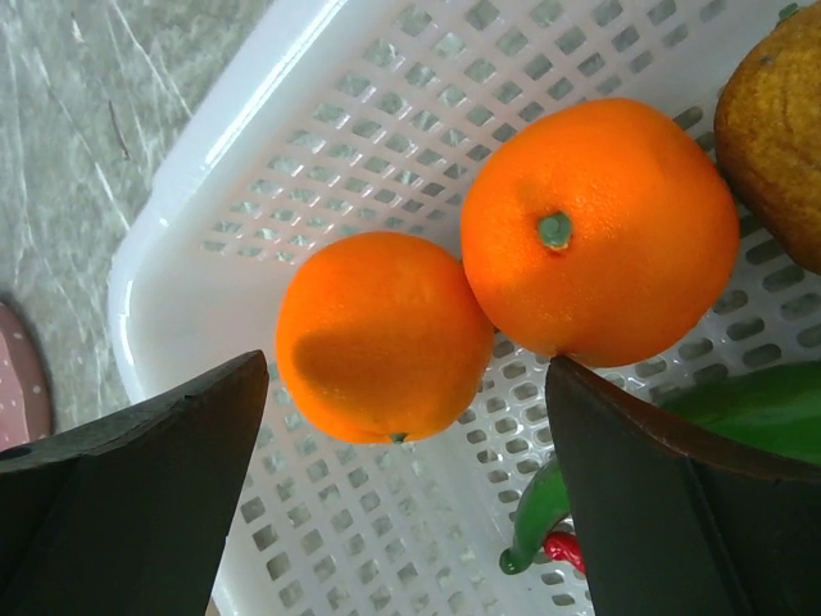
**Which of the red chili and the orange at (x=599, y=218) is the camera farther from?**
Out of the red chili and the orange at (x=599, y=218), the one further from the camera is the red chili.

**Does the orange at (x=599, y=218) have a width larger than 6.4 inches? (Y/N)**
N.

